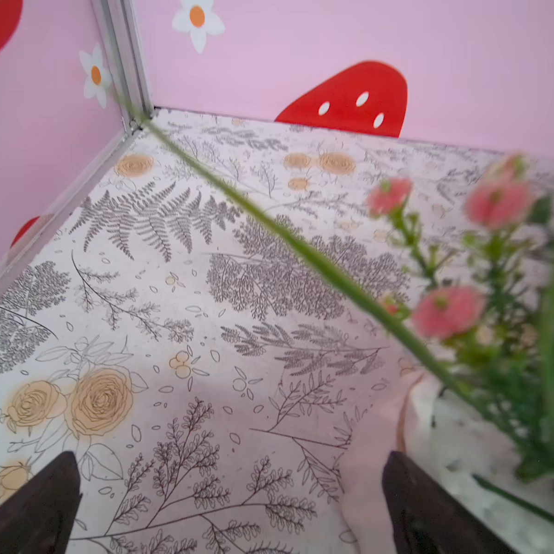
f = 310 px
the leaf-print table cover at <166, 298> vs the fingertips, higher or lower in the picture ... higher
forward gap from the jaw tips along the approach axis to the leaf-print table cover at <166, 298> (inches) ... 5
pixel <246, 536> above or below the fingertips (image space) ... below
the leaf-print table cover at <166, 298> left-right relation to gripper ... left
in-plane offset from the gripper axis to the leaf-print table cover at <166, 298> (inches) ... 2 to the left, 1 down
